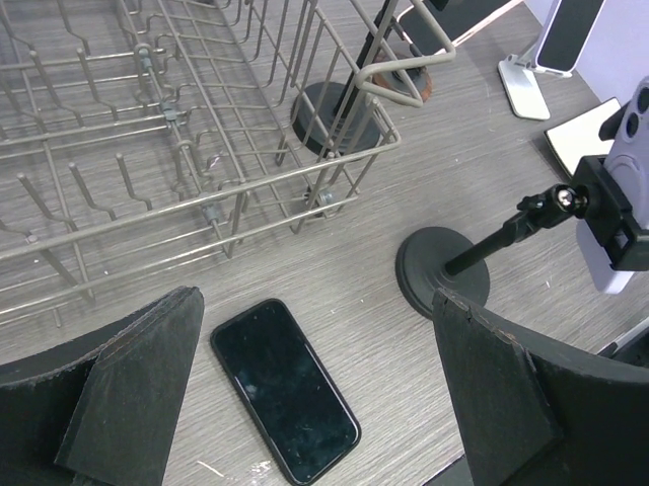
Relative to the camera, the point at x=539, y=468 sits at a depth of 3.1in.
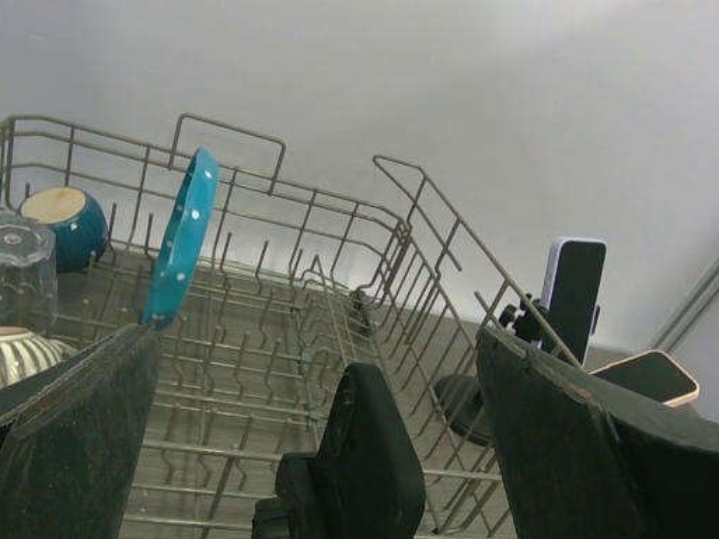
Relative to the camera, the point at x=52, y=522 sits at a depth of 3.5in.
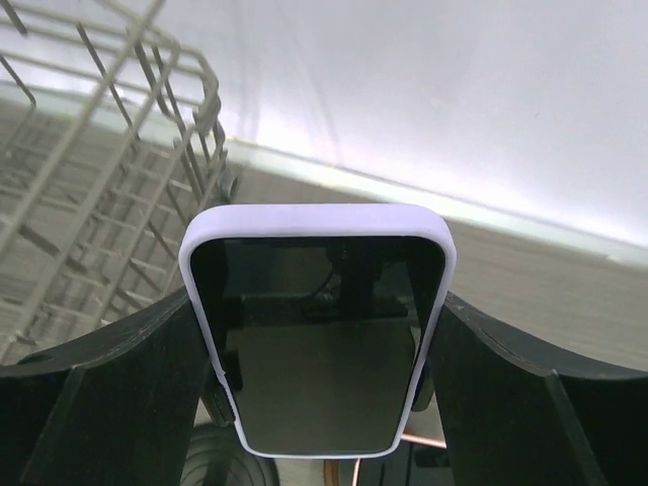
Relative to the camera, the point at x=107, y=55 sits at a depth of 14.8in.
